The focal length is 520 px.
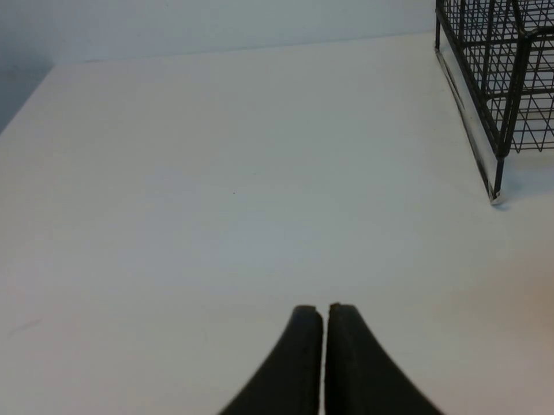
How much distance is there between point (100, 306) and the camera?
0.343 m

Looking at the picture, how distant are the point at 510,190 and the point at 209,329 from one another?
234 mm

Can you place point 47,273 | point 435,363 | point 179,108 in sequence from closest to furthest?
point 435,363 → point 47,273 → point 179,108

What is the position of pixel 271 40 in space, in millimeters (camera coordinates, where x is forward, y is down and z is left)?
(616, -196, 6)

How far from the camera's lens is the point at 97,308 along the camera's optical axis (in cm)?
34.3

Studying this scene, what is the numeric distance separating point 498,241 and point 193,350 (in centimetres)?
20.6

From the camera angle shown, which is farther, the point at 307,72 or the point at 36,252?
the point at 307,72

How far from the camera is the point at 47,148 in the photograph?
1.663 ft

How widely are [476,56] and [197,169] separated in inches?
10.23

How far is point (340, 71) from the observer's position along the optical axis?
1.806 ft

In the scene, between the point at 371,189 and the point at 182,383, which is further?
the point at 371,189

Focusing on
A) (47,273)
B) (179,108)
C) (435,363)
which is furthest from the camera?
(179,108)

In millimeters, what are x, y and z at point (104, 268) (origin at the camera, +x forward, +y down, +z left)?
(371, 42, 119)

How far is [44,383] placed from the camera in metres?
0.304

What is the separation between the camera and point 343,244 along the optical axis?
1.165 feet

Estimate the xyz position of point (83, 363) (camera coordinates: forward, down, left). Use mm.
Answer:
(310, 91, 111)

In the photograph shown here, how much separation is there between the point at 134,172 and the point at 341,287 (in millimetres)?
224

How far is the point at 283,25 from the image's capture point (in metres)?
0.603

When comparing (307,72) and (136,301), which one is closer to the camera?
(136,301)

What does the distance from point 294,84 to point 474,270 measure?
29.9 cm

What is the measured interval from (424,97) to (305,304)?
267 millimetres

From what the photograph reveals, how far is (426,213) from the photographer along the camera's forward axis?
36.7 cm

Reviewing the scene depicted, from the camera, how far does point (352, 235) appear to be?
36.0 cm
